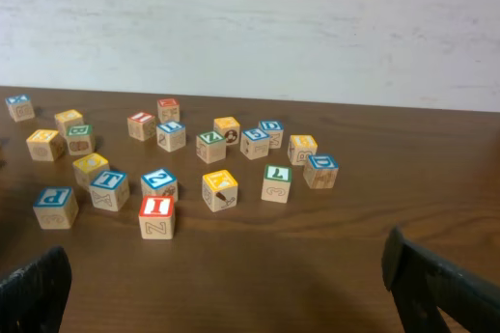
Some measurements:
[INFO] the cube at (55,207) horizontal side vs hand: Left.
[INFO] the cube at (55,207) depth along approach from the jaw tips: 0.175 m.
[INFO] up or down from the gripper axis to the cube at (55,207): Down.
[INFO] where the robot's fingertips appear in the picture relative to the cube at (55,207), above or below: Below.
